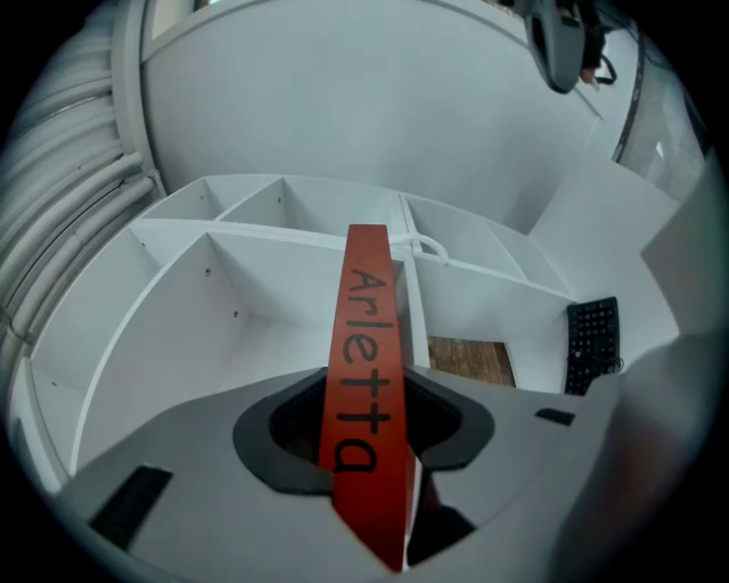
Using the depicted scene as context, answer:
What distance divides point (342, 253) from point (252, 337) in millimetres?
301

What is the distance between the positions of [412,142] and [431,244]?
22.47 inches

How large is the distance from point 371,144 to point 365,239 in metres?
0.641

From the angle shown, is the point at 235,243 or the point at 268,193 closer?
the point at 235,243

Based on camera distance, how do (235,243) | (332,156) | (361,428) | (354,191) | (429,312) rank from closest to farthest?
(361,428)
(235,243)
(429,312)
(354,191)
(332,156)

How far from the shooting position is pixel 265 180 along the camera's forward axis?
1.310 ft

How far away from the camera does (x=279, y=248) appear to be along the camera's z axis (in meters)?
0.226

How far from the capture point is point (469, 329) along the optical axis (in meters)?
0.379

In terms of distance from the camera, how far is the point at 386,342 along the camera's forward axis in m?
0.102

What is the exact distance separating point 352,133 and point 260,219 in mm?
495

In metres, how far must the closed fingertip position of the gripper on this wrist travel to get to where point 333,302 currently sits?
0.209

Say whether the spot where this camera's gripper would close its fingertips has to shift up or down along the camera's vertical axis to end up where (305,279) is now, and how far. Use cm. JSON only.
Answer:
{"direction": "up", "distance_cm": 6.6}

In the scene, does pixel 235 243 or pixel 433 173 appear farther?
pixel 433 173

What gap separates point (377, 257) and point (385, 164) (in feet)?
2.155

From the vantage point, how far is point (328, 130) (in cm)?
51.2

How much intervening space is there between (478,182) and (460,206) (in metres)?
0.133

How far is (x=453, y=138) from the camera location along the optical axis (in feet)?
1.578

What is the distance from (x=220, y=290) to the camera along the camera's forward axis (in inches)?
10.34

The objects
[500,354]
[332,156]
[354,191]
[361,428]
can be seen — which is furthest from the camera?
[332,156]

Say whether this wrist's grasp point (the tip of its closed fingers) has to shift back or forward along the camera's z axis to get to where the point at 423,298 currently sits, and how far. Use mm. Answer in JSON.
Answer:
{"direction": "forward", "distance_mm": 197}

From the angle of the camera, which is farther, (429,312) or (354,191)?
(354,191)

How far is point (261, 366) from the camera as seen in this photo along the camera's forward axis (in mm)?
309

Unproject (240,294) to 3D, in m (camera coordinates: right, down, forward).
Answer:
(-0.258, 0.015, 0.318)

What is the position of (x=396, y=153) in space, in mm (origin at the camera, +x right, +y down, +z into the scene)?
(130, -517, 556)

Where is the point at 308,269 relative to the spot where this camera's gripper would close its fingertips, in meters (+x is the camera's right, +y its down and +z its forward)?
(-0.091, -0.080, 0.142)

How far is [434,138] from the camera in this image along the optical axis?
49.6 cm

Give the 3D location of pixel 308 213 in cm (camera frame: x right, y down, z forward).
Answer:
(-16.3, -21.8, 47.2)
